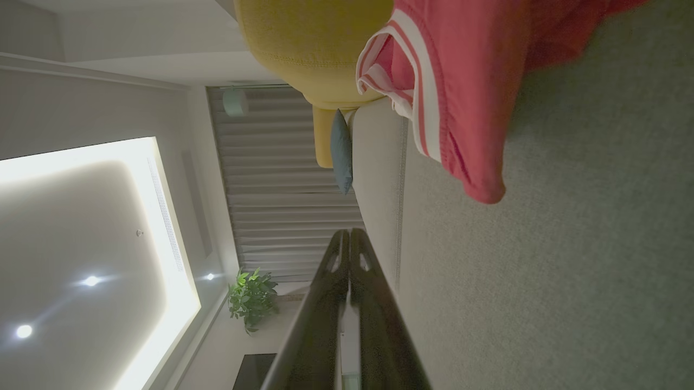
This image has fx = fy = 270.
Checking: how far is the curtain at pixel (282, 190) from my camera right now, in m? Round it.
3.93 metres
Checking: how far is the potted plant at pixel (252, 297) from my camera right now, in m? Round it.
3.52 metres
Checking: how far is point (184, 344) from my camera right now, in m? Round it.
3.22 metres
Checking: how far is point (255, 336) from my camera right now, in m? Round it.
3.36 metres
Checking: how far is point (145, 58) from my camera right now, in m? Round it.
1.68 metres
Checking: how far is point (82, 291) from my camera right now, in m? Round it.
2.10 metres
